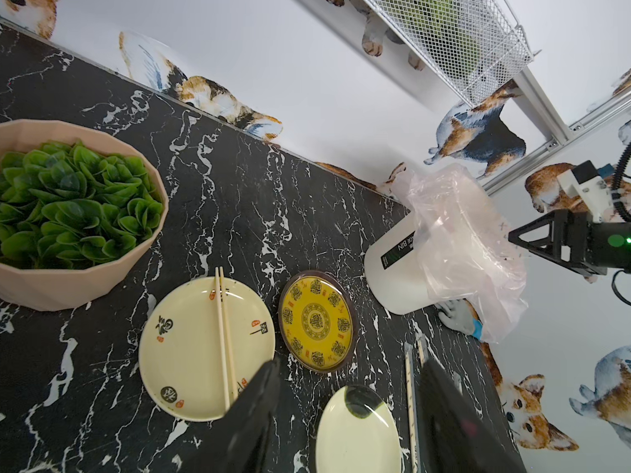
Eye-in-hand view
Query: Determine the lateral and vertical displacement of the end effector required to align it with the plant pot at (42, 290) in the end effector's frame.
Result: left: 23.5 centimeters; down: 5.4 centimeters
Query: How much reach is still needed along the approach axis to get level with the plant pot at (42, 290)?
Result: ~10.4 centimeters
